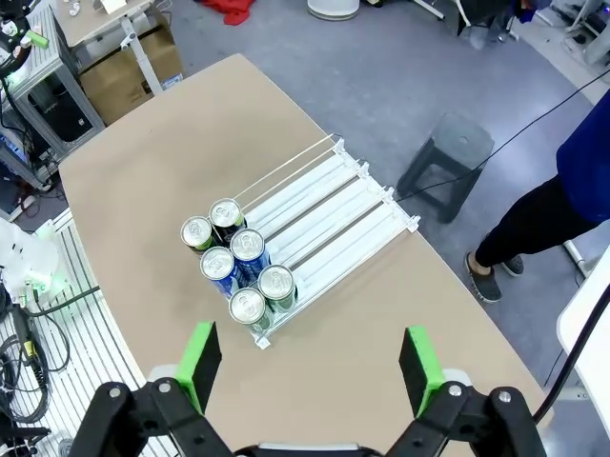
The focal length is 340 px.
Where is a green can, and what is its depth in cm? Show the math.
Position in the image: (276, 280)
Endpoints: (265, 297), (294, 278)
Apparent size = √((294 - 265)² + (297 - 278)²) = 35 px
Physical size ≈ 4.9 cm
Distance from the camera = focal length · physical size / apparent size = 340 · 4.9 / 35 = 47.6 cm
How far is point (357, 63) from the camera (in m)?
2.032
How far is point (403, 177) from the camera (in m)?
1.632
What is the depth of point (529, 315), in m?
1.479
